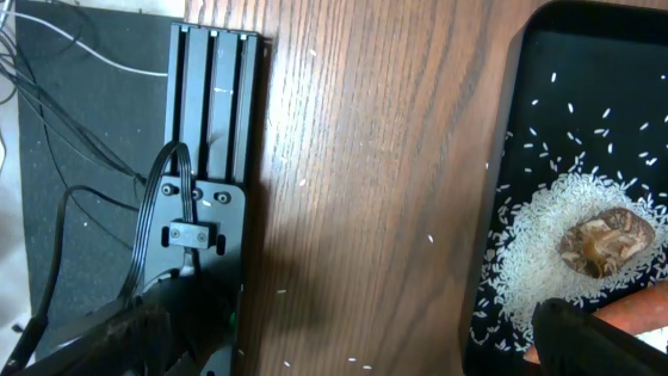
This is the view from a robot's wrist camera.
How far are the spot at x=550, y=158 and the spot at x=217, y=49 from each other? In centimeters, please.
roughly 25.0 centimeters
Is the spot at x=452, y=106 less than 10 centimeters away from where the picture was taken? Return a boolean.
false
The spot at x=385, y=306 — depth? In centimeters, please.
roughly 31.2 centimeters
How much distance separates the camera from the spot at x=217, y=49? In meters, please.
roughly 0.266 meters
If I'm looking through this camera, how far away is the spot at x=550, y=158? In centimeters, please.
roughly 27.8 centimeters
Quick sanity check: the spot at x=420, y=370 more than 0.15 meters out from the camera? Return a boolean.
true
